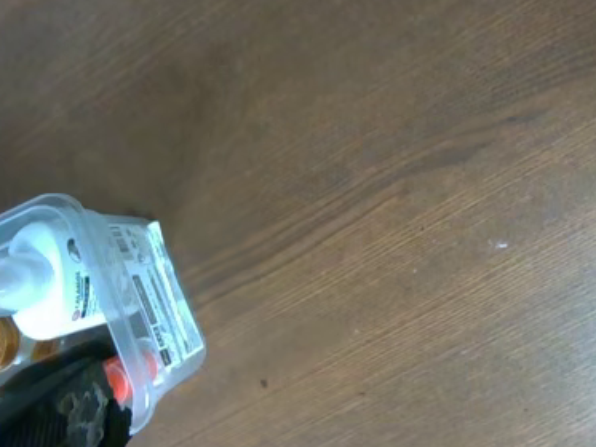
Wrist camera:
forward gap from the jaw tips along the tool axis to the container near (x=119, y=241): 0.191 metres
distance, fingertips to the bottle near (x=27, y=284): 0.228 metres
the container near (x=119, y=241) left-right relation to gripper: Left
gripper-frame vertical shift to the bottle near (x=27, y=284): Down: 0.074 metres
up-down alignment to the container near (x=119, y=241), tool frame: Down: 0.078 metres
